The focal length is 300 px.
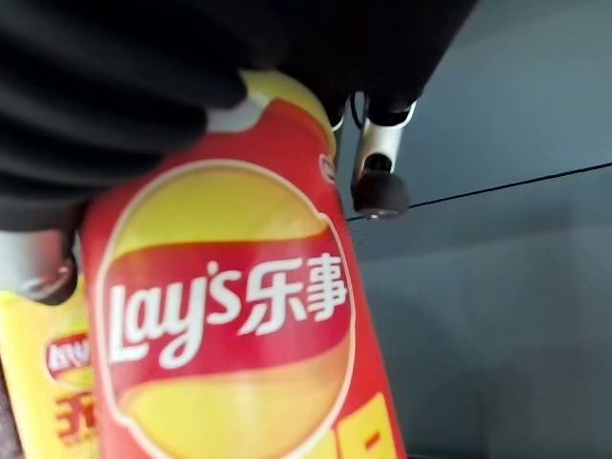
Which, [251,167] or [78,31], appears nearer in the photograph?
[78,31]

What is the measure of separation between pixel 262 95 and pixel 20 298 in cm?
15.8

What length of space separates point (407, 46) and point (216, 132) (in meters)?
0.045

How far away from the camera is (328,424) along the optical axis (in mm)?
60

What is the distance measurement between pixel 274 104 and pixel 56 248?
5.9 cm

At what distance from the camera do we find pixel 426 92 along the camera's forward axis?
10.11 inches

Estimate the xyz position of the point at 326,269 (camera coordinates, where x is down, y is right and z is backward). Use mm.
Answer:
(6, 8, -67)

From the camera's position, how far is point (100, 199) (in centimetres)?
6.2

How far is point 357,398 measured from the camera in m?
0.063

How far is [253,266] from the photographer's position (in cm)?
6.1

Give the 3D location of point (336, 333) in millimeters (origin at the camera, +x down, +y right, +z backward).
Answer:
(19, 9, -63)

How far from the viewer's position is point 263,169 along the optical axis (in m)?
0.065

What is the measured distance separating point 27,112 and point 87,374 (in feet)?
0.523

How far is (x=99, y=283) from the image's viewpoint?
0.060 metres

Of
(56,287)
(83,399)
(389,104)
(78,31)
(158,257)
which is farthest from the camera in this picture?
(83,399)

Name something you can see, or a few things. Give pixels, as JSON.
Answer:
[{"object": "red can", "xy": [240, 316]}]

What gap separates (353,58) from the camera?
6.8 centimetres

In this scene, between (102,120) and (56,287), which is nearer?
(102,120)
